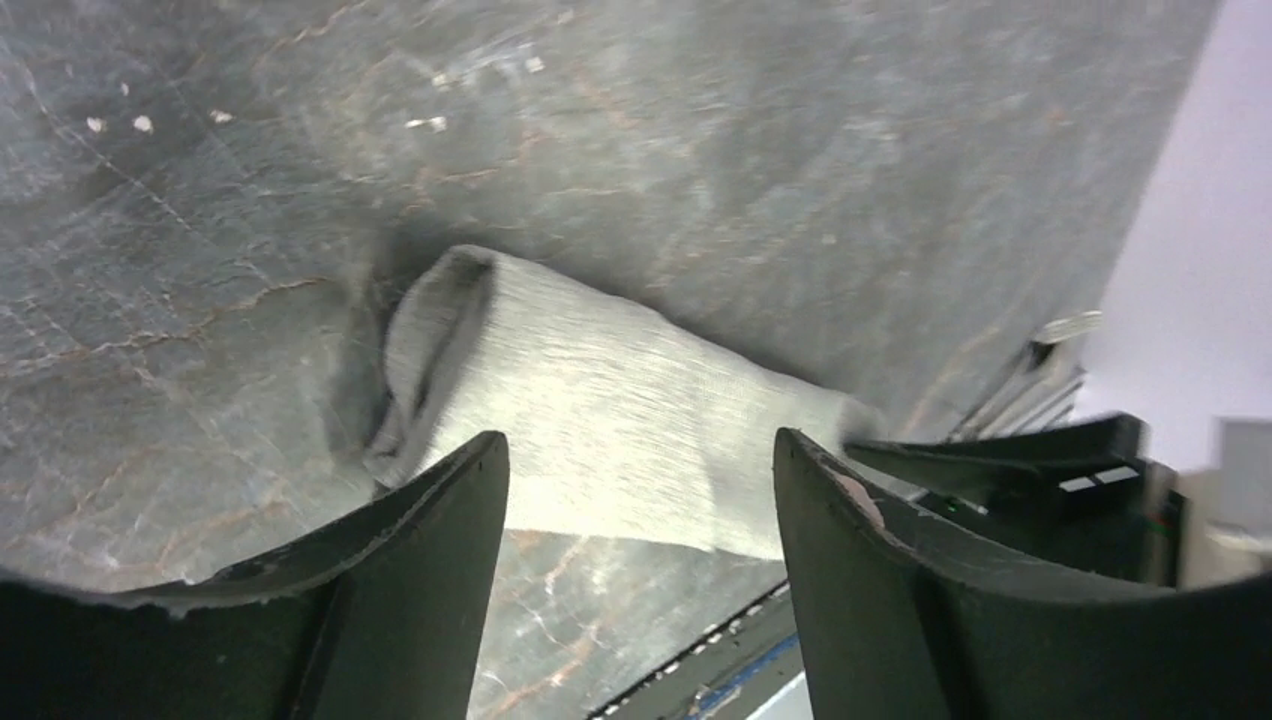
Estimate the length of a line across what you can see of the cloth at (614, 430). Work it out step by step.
Actual size ≈ 7.9 cm
Edges: (579, 532), (656, 313)
Apparent size = sqrt((656 - 579)^2 + (532 - 313)^2) = 232 px
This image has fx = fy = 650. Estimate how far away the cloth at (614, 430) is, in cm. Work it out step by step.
Depth = focal length * actual size / apparent size = 650 * 7.9 / 232 = 22.1 cm
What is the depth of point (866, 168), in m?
0.287
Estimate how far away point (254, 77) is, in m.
0.135
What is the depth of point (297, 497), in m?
0.179
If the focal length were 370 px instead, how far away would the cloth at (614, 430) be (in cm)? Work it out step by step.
Depth = focal length * actual size / apparent size = 370 * 7.9 / 232 = 12.6 cm
